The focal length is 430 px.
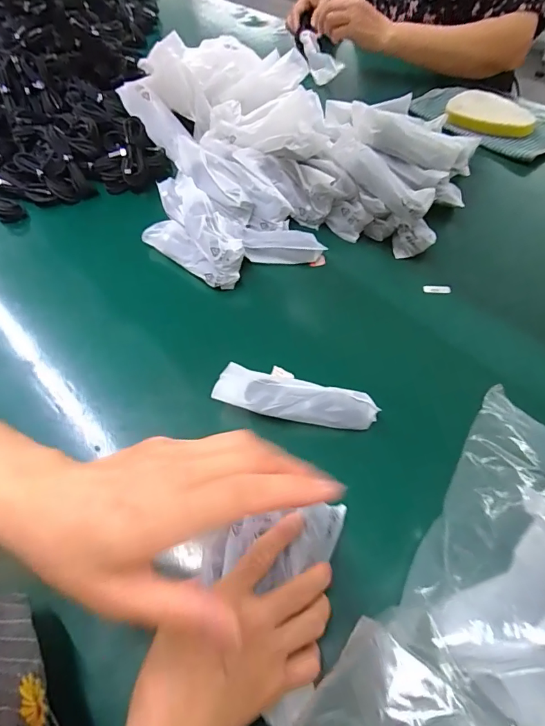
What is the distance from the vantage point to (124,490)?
0.195m

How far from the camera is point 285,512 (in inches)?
13.00

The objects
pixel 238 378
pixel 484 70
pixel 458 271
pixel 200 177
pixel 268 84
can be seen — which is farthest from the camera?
pixel 484 70

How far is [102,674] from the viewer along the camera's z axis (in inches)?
12.53

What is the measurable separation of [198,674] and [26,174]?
714mm

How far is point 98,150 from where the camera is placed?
670 millimetres

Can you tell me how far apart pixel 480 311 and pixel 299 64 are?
51.5 centimetres

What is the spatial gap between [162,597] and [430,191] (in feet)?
1.716

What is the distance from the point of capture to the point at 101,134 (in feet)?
2.265

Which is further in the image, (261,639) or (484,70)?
(484,70)

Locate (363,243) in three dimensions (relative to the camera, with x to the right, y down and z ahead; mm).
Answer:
(122, -160, 572)

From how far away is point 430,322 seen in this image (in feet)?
1.685

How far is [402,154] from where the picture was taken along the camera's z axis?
572 mm

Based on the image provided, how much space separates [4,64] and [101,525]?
2.960ft

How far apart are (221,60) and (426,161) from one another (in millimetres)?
393

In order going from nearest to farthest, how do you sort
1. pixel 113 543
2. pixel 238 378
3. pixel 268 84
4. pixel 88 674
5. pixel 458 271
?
pixel 113 543 → pixel 88 674 → pixel 238 378 → pixel 458 271 → pixel 268 84

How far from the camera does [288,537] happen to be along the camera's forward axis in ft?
1.034

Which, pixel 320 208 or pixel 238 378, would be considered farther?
pixel 320 208

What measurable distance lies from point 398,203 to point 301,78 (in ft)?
1.096

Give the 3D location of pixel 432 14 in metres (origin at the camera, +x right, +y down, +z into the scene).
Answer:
(0.311, -0.679, 0.834)

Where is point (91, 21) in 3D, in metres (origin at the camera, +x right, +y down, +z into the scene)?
(-0.363, -0.684, 0.858)

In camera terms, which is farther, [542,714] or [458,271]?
[458,271]

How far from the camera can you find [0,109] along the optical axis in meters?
0.741
